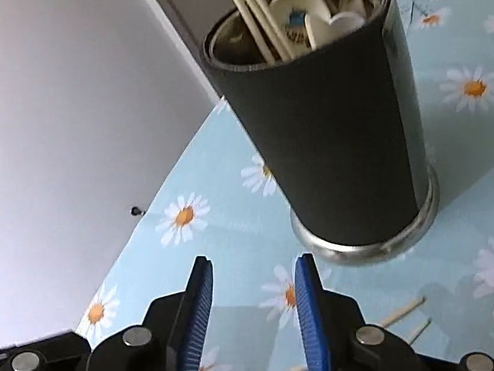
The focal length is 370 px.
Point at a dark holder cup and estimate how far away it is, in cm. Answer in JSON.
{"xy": [333, 122], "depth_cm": 16.7}
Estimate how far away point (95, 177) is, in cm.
144.3
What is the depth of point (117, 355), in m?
0.07
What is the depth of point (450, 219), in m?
0.23
